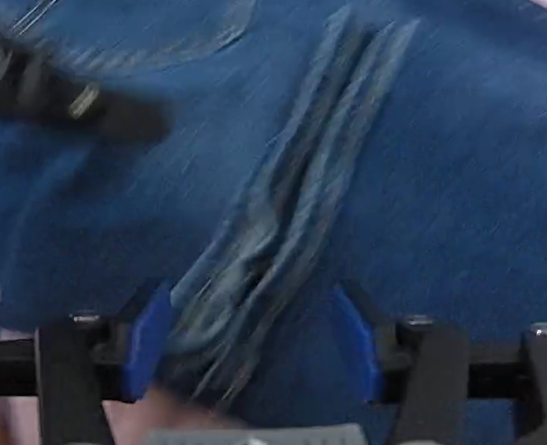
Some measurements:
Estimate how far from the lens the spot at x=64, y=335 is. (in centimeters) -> 9.1cm
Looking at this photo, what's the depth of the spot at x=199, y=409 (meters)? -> 0.174m
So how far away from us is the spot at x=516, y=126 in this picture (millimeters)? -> 210mm
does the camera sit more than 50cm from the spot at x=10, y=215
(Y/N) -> N
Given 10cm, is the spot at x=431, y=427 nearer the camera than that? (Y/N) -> Y
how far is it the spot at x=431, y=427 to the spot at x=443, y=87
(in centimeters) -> 18.0cm
